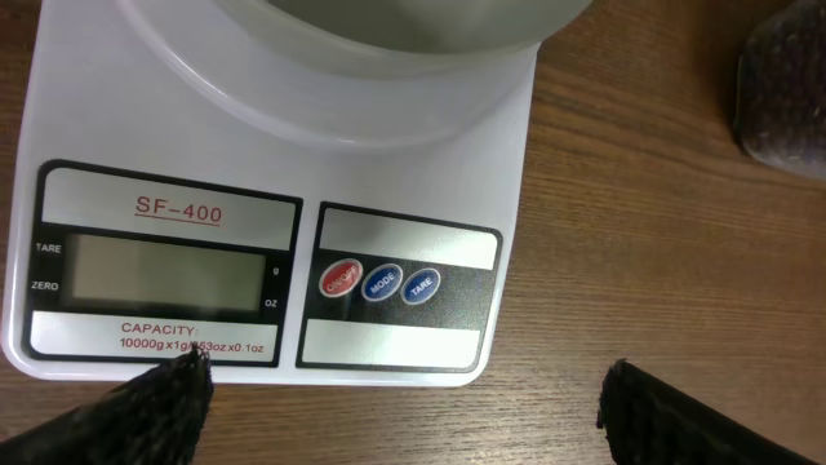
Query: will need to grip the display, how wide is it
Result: The display: about 18 millimetres.
